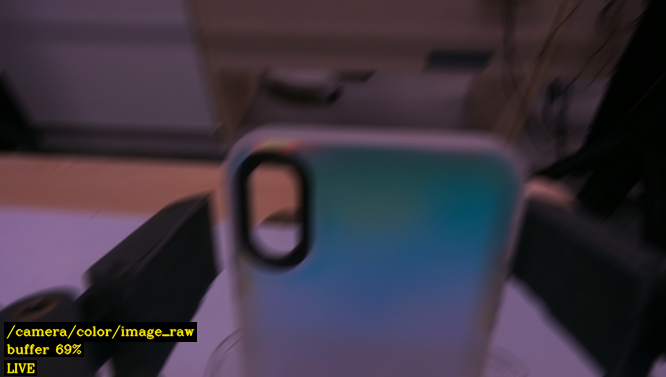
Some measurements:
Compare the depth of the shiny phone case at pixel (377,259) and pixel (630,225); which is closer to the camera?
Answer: shiny phone case at pixel (377,259)
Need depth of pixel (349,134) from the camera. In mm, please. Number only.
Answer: 81
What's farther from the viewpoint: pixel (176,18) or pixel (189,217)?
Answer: pixel (176,18)
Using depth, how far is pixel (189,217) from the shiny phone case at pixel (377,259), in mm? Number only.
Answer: 45
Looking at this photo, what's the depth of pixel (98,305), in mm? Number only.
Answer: 61
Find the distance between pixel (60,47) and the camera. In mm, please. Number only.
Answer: 1241
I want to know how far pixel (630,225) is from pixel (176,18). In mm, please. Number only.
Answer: 1702
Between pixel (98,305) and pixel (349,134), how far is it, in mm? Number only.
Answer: 61
